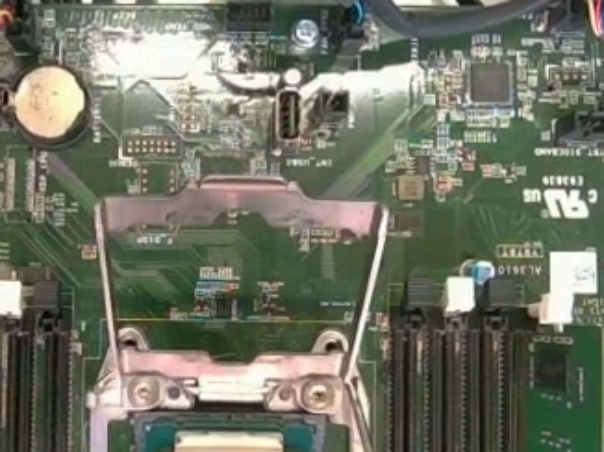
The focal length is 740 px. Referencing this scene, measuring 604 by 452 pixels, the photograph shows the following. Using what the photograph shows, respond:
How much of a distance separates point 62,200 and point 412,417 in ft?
0.370

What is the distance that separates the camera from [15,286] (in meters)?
0.177

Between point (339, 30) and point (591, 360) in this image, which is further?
point (339, 30)

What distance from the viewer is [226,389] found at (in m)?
0.194

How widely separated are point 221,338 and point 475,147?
0.088m

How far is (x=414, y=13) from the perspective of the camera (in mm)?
205

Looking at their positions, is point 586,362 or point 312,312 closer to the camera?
point 586,362

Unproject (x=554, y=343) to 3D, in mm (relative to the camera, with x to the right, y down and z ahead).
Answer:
(62, 29, 191)

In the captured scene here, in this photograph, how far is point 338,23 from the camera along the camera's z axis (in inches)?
8.26

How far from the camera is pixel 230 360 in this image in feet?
0.654

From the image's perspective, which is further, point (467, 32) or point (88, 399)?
point (467, 32)

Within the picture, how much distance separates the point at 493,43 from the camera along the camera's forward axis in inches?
8.67

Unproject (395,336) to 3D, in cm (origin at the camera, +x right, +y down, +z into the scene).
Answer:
(2.5, 3.0, 20.4)

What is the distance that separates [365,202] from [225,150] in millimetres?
42

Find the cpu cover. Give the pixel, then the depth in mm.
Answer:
(243, 208), 205 mm

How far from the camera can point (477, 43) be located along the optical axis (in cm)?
22.0

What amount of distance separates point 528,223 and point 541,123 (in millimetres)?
28

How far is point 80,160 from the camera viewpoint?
0.201 metres
